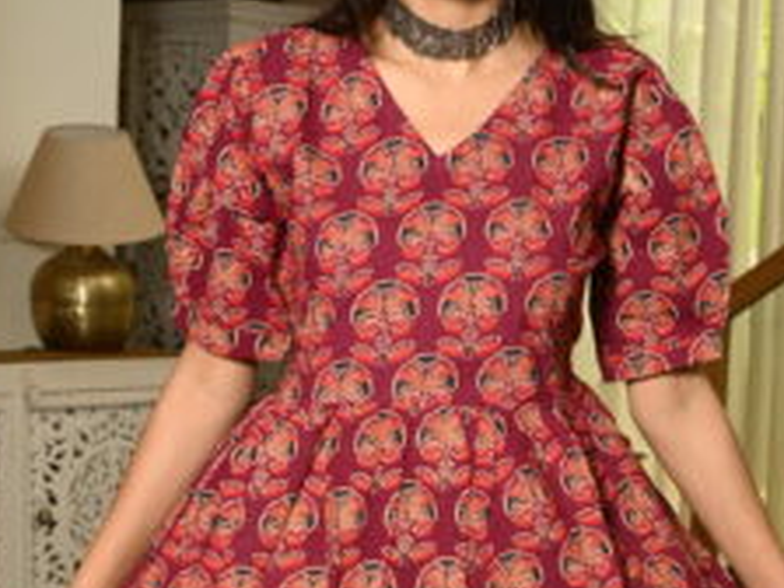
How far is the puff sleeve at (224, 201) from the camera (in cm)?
197.1
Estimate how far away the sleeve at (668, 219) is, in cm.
197.2
